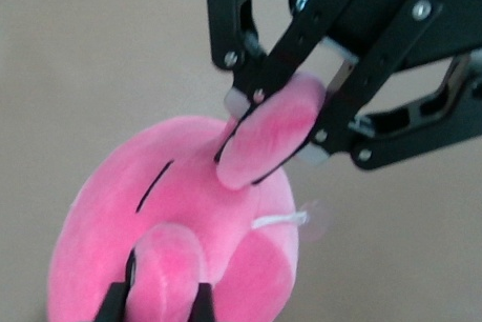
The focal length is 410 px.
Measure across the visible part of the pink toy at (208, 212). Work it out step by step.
True size ≈ 11.2 cm
Edge pixels: (125, 321), (313, 77)
Size in pixels = √((313 − 125)² + (321 − 77)²) = 308 px
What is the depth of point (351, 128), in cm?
15.1
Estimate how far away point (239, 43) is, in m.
0.151
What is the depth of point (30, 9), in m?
0.618
